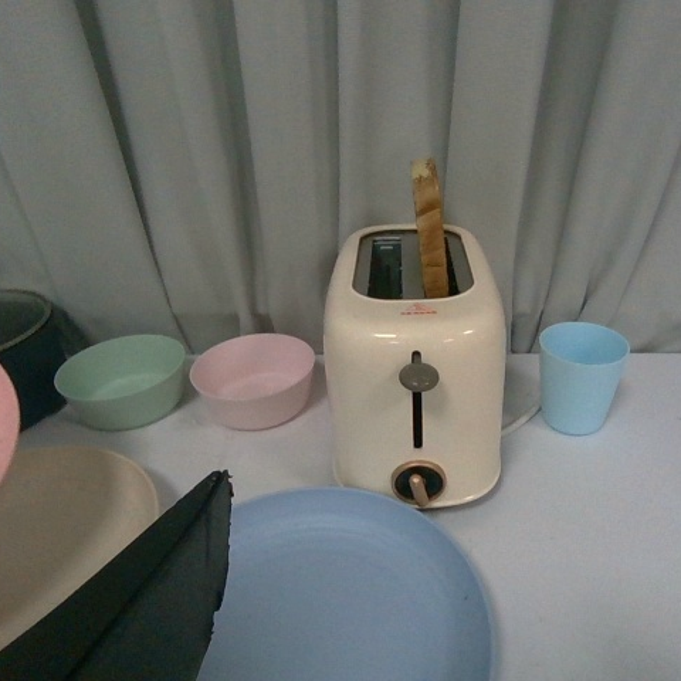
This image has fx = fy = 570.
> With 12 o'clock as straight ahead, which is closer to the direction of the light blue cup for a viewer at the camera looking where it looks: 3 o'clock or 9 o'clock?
3 o'clock
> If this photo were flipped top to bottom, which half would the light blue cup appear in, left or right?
right
